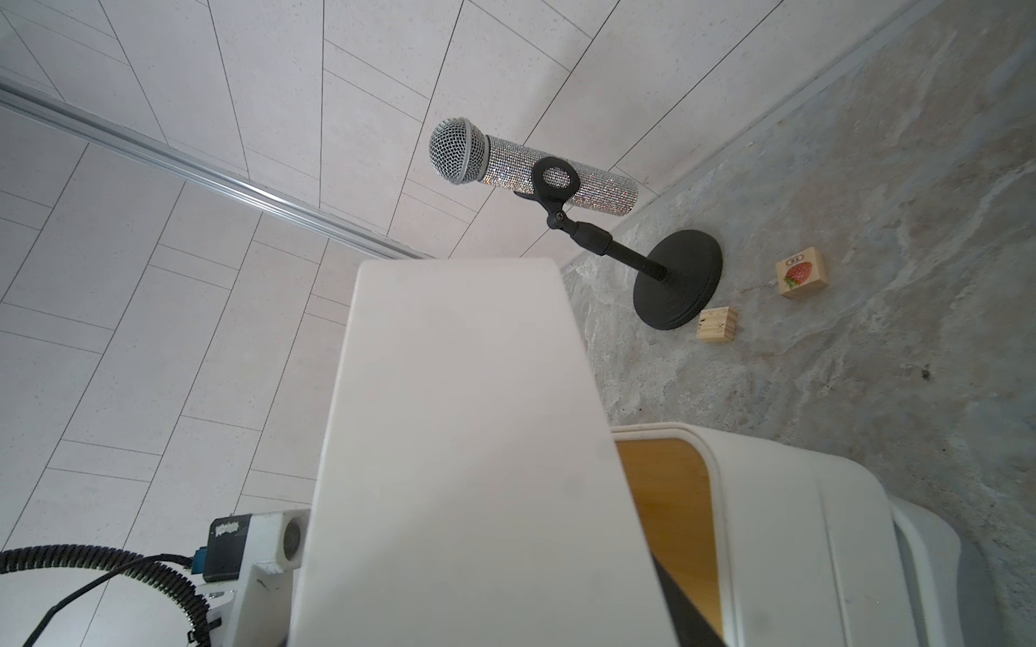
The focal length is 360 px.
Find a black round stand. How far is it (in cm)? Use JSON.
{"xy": [681, 268], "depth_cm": 42.3}
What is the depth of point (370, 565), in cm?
5.7
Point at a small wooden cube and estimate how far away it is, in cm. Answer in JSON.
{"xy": [800, 270], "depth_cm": 30.4}
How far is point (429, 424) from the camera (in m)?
0.072
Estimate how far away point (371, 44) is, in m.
0.417
